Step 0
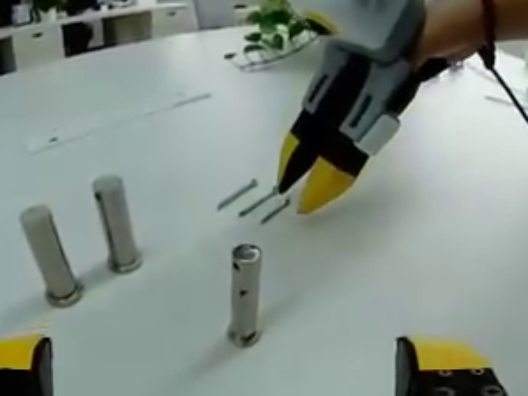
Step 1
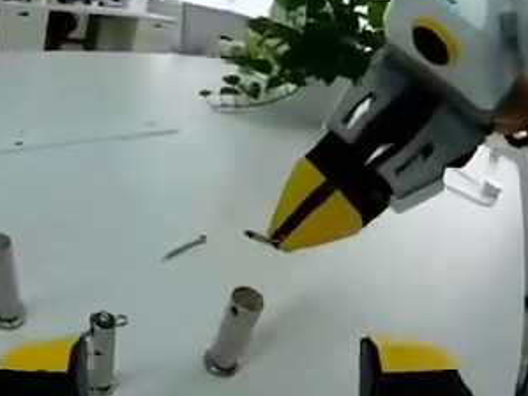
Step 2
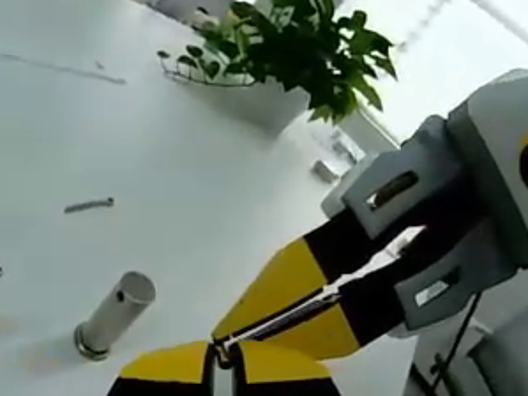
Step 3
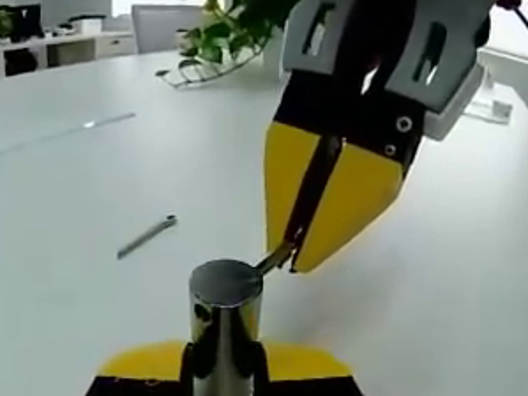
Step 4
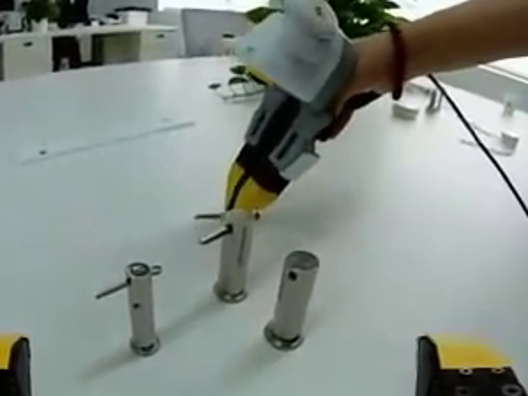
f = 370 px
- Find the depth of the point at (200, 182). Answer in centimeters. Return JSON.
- {"estimate_cm": 41.9}
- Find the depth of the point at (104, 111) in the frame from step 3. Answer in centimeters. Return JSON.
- {"estimate_cm": 47.4}
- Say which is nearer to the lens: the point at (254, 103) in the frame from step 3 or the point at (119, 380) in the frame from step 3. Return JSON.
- {"estimate": "point at (119, 380) in the frame from step 3"}
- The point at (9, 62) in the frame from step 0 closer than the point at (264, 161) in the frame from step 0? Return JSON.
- {"estimate": false}
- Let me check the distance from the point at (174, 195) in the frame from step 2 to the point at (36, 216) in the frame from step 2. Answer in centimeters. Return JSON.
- {"estimate_cm": 17.0}
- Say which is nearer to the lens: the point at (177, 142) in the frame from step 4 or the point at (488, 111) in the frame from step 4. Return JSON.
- {"estimate": "point at (177, 142) in the frame from step 4"}
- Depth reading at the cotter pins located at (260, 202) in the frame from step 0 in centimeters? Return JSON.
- {"estimate_cm": 31.9}
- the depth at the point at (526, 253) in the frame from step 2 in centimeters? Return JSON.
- {"estimate_cm": 12.7}
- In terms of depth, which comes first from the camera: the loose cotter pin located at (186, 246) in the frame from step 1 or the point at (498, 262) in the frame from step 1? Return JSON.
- {"estimate": "loose cotter pin located at (186, 246) in the frame from step 1"}
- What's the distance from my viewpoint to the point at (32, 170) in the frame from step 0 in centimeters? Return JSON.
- {"estimate_cm": 35.0}
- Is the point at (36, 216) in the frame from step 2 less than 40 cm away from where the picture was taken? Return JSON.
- {"estimate": true}
